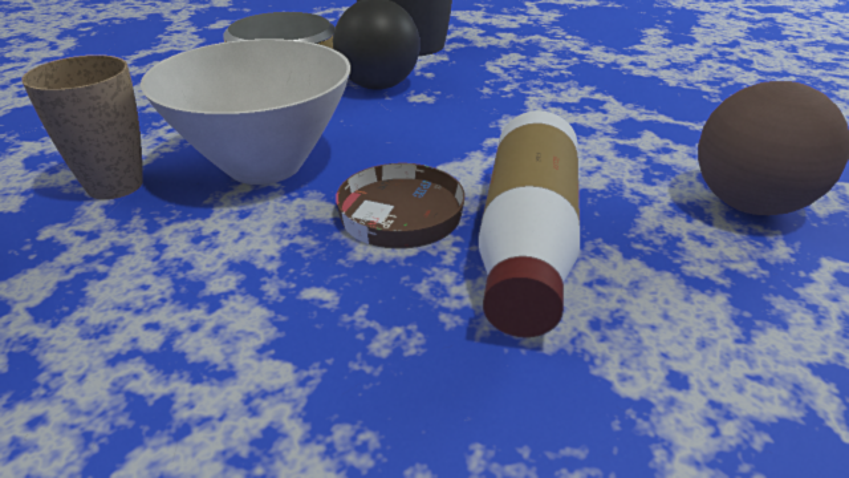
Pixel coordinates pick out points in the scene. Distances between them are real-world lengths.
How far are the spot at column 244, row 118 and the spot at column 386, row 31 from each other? 6.4 inches
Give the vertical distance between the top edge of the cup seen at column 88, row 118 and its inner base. 2.3 inches
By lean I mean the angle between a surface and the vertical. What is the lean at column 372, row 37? 26°
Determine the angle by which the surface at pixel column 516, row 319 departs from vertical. 0°
